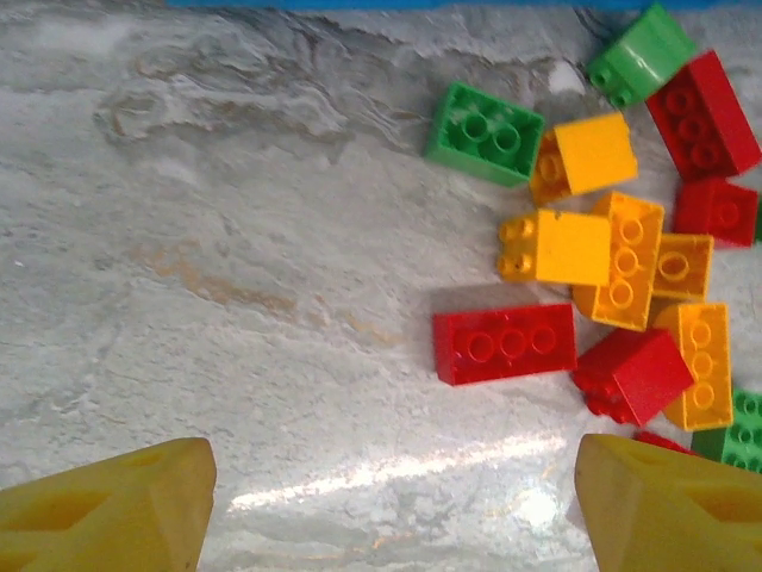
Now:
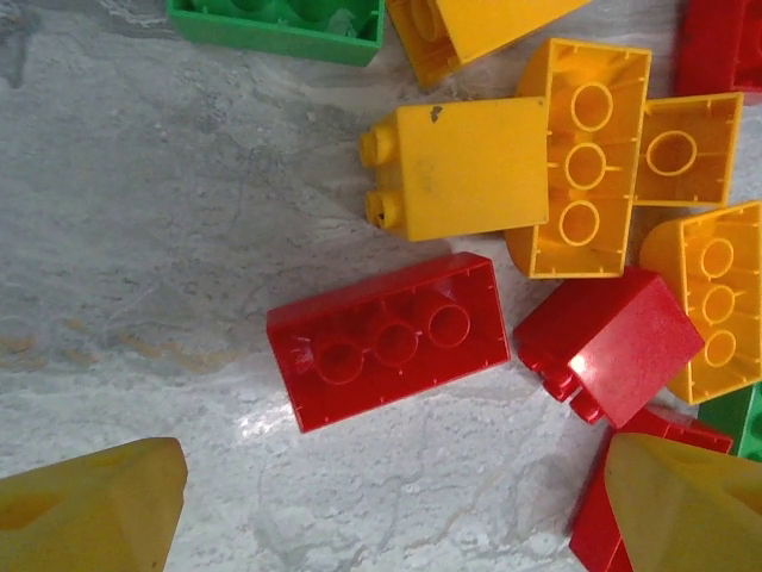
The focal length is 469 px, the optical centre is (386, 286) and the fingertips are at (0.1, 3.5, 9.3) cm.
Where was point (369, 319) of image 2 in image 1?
[499, 326]
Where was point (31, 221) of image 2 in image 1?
[317, 234]
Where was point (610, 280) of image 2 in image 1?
[637, 333]
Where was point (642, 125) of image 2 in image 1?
[658, 247]
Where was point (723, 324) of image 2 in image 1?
[705, 379]
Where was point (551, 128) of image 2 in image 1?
[610, 238]
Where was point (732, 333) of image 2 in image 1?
[711, 386]
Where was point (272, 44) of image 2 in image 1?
[465, 167]
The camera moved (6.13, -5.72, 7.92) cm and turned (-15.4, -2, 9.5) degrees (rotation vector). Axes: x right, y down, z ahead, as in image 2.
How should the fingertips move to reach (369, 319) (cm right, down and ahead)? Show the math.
Match in image 1: (499, 326)
Lens distortion: small
Without the rotation = (499, 326) rotated by (15.4, 2, -9.5) degrees = (513, 178)
Parallax in x = 513 - 369 = 144 px
Pixels from centre = 513 - 386 = 127 px
Depth = (focal length * move right - pixels from centre * move ahead) / parallax = (469 * 6.13 - 127 * 7.92) / 144 = (2874.97 - 1005.84) / 144 = 1869.13 / 144 = 13.0 cm
Right of the camera = (x - centre x) * depth / focal length = (369 - 386) * 13.0 / 469 = -0.5 cm
Down from the camera = (y - centre y) * depth / focal length = (319 - 286) * 13.0 / 469 = 0.9 cm
From the fingertips = (right, down, depth) - fingertips = (-0.5, 0.9, 13.0) - (0.1, 3.5, 9.3) = (-0.6, -2.6, 3.7) cm
Between the fingers? no
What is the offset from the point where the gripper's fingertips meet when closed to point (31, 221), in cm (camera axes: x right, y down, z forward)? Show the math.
Match in image 1: (317, 234)
Lens distortion: small
Without the rotation = (317, 234) rotated by (15.4, 2, -9.5) degrees = (311, 112)
Parallax in x = 311 - 31 = 280 px
Pixels from centre = 311 - 386 = -75 px
Depth = (focal length * move right - pixels from centre * move ahead) / parallax = (469 * 6.13 - (-75) * 7.92) / 280 = (2874.97 - (-594)) / 280 = 3468.97 / 280 = 12.4 cm
Right of the camera = (x - centre x) * depth / focal length = (31 - 386) * 12.4 / 469 = -9.4 cm
Down from the camera = (y - centre y) * depth / focal length = (221 - 286) * 12.4 / 469 = -1.7 cm
From the fingertips = (right, down, depth) - fingertips = (-9.4, -1.7, 12.4) - (0.1, 3.5, 9.3) = (-9.5, -5.2, 3.1) cm
Between the fingers? no
